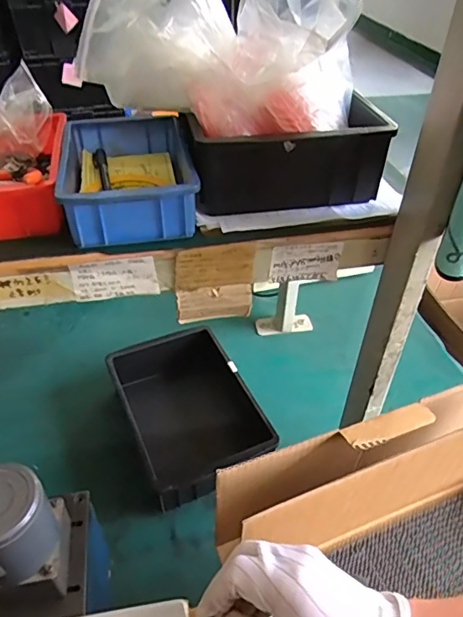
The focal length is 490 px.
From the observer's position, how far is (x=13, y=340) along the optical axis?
3.492 feet

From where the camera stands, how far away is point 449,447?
448mm

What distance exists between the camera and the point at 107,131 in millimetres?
592

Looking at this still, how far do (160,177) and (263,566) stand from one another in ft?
1.40

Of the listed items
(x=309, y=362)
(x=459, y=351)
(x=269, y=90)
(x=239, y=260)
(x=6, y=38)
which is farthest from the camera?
(x=6, y=38)

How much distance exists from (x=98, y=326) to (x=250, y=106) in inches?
28.02

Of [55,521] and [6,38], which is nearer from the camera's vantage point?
[55,521]

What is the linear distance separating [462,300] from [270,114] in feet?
5.04

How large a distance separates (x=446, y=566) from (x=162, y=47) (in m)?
0.58

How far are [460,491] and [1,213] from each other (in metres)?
0.57

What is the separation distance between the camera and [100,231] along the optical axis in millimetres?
474

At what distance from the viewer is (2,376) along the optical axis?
99.2 cm

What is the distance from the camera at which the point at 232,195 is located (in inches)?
21.16

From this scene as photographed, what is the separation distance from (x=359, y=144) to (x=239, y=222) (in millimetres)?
141

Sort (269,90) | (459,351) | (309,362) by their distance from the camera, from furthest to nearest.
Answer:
(459,351) > (309,362) > (269,90)

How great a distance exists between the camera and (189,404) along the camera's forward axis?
0.89m

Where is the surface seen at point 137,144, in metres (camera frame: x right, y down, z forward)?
(-0.117, -0.204, 0.611)

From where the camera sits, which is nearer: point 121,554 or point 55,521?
point 55,521

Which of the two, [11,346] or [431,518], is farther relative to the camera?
[11,346]

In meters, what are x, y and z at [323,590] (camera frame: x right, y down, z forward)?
(0.059, 0.181, 0.316)

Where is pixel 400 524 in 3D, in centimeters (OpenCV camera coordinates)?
(18.3, 23.4, 53.3)

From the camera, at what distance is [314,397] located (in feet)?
2.96

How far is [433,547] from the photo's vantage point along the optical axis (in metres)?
0.51
